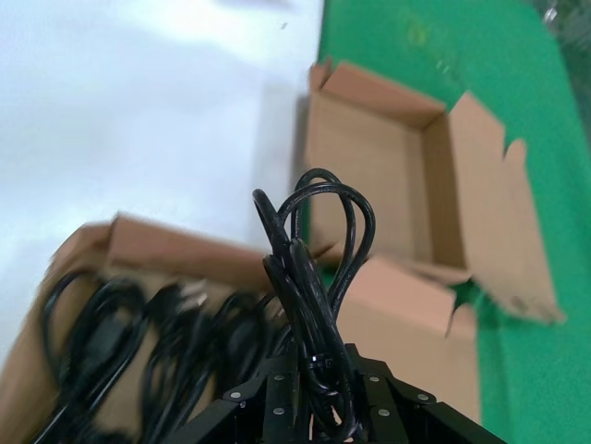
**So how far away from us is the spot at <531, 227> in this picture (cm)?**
56.7 cm

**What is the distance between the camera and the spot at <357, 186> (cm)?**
45.9 cm

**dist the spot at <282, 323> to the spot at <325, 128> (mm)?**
261 mm

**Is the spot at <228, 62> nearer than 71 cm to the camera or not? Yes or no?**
Yes

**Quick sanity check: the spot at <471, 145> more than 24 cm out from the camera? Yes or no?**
Yes

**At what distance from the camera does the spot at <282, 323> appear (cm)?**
31.7 cm

